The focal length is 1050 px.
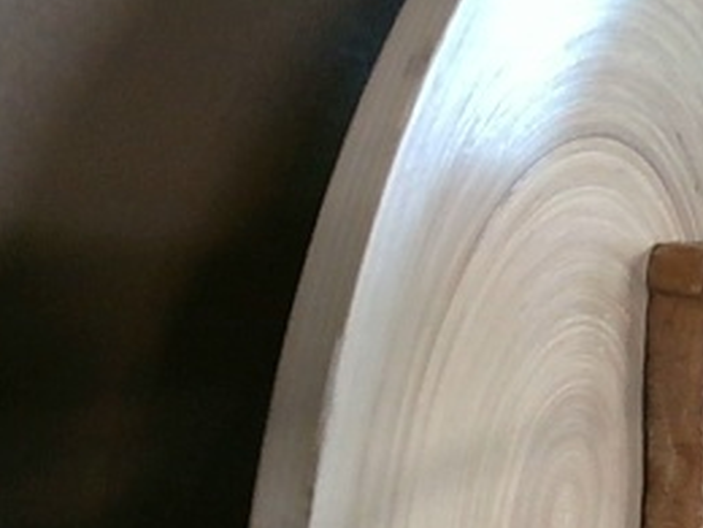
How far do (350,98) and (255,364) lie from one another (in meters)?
0.051

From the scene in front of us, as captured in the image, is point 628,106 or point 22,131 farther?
point 628,106

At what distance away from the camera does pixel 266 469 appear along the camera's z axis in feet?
0.364

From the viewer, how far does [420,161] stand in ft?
0.434

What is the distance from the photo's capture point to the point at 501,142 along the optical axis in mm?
187

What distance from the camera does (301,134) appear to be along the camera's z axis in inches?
6.99

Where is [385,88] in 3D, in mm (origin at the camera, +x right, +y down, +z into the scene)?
(4, -20, 128)

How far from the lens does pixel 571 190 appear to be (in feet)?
0.752

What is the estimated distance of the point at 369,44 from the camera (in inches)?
7.60

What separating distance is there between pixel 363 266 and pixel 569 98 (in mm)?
111

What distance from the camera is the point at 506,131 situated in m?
0.188

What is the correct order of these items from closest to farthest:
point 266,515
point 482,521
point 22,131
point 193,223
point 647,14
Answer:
point 266,515
point 22,131
point 193,223
point 482,521
point 647,14

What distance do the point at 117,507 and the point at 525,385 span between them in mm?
104

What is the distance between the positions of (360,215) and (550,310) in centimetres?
11.8

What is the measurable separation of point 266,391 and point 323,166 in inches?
1.57

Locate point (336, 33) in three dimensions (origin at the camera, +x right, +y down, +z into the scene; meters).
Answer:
(-0.002, -0.038, 0.185)

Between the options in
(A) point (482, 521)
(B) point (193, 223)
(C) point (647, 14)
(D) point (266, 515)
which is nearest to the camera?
(D) point (266, 515)

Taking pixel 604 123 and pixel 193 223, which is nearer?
pixel 193 223

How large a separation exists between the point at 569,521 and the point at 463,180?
4.42 inches

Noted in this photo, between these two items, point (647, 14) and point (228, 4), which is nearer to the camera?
point (228, 4)

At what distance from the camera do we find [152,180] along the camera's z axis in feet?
0.493

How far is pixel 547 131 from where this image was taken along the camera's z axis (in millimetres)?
210

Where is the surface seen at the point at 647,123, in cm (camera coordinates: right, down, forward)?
(7.1, -3.3, 25.6)
